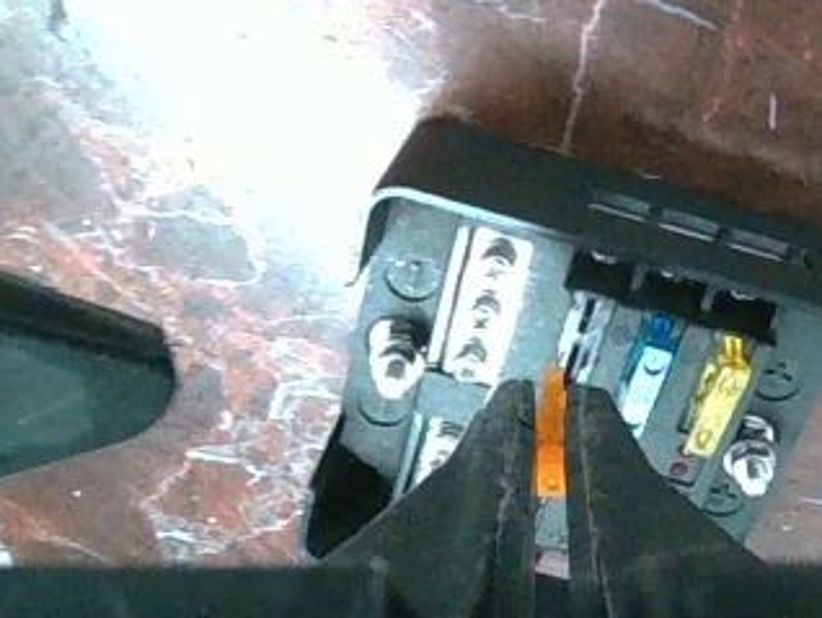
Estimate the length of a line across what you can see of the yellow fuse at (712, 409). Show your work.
True size ≈ 2.2 cm
Edge pixels: (695, 454), (741, 339)
Size in the image = sqrt((741 - 695)^2 + (454 - 339)^2) = 124 px
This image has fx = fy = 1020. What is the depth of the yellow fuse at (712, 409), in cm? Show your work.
Depth = focal length * true size / size in the image = 1020 * 2.2 / 124 = 18.1 cm
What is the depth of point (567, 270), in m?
0.169
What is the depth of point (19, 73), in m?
0.188
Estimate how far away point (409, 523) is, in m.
0.090
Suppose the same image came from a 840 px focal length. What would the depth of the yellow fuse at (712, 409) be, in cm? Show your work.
Depth = focal length * true size / size in the image = 840 * 2.2 / 124 = 14.9 cm
